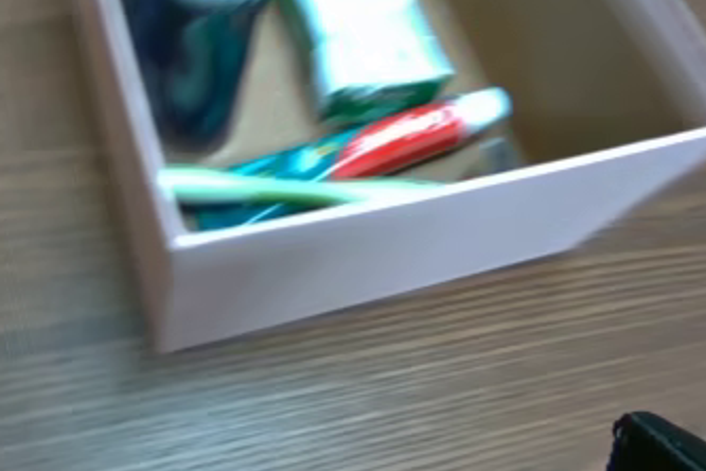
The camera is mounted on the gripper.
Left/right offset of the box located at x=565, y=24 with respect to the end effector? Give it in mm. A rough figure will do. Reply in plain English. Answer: Should be 118mm right.
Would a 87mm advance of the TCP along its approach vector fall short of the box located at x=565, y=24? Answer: Yes.
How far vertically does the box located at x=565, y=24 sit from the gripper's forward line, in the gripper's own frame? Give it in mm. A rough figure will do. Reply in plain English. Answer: Jog 12mm up.
